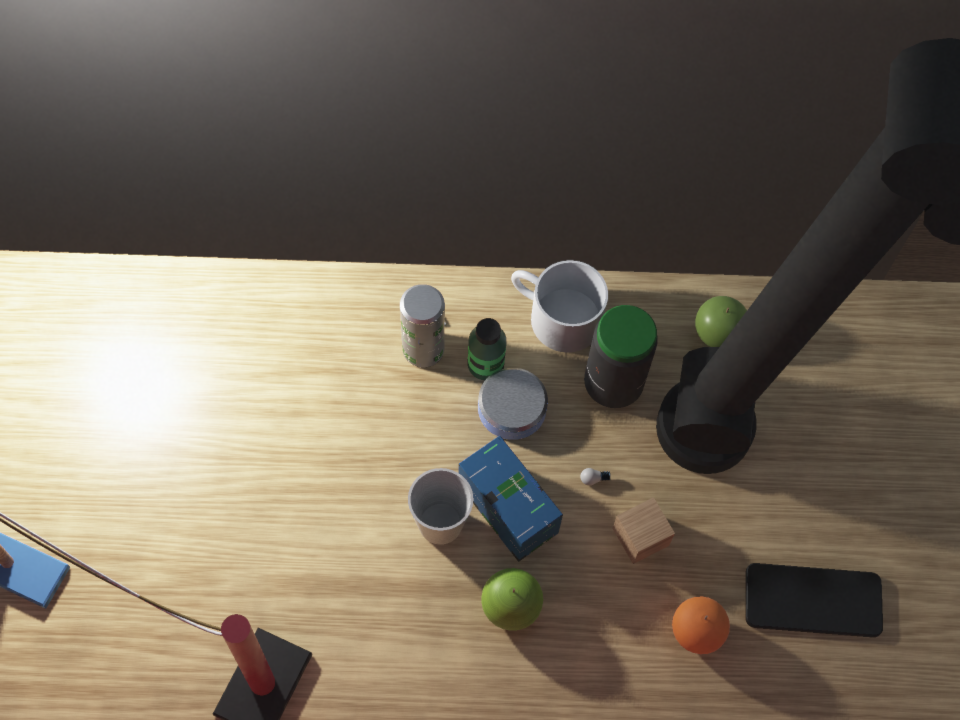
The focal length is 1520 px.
Prompt: Let me check the distance from the surface at [245, 349] to the bulb at pixel [594, 476].
Response: 0.47m.

Prompt: What's the camera's distance to the box at pixel [510, 498]?
Response: 1.76m.

Prompt: The mug at pixel [565, 304] — depth?
Response: 1.94m.

Prompt: How far from the surface at [482, 406] is the mug at pixel [565, 304]?
Response: 0.19m.

Prompt: Compare the bulb at pixel [594, 476] with the surface at [662, 109]: which one is closer to the camera?
Response: The bulb at pixel [594, 476].

Prompt: What distance is the can at pixel [422, 325] from the camera at?
Response: 1.78m.

